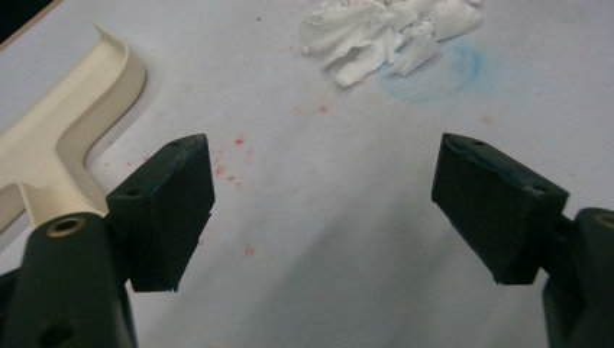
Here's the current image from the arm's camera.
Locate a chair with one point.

I can't see the chair here.

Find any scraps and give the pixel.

x=384, y=32

